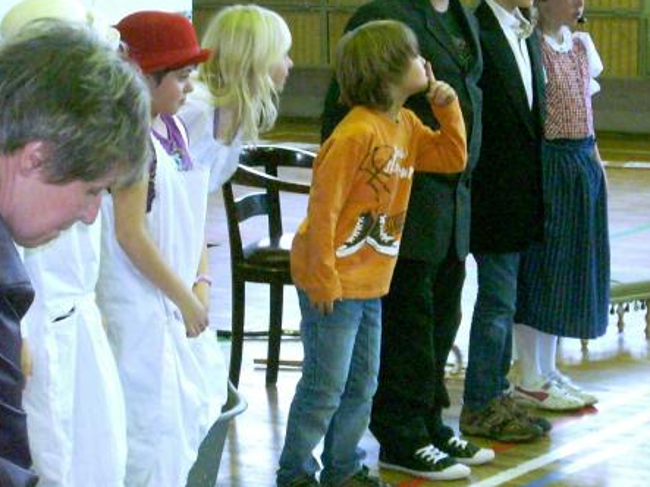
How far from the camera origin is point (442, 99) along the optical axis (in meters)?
4.89

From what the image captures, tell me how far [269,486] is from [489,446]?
0.77 metres

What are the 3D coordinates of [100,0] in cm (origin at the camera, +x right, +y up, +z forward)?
(-83, 90, 651)

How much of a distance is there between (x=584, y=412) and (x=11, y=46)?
3.94 meters

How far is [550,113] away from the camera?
5.62m

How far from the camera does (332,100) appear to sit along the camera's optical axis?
16.3ft

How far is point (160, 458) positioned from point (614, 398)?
7.70 ft

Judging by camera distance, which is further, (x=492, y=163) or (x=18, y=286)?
(x=492, y=163)

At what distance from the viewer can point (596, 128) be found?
13.2m

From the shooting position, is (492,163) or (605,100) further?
(605,100)

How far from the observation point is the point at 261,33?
4.60 metres

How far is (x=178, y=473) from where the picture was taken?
4212mm

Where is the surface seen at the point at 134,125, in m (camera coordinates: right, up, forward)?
(-0.24, 0.15, 2.20)

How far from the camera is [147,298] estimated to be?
164 inches

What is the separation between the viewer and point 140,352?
13.7 ft

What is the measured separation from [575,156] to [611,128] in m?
7.81

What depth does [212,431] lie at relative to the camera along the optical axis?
459 cm

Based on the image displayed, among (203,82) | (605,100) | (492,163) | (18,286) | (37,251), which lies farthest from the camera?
(605,100)

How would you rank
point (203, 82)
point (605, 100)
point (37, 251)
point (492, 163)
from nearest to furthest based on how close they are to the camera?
1. point (37, 251)
2. point (203, 82)
3. point (492, 163)
4. point (605, 100)

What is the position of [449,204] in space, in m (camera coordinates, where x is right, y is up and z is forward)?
(0.36, 0.11, 5.10)

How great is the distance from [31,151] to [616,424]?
152 inches

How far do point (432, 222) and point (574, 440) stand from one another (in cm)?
99

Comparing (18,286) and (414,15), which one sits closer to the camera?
(18,286)
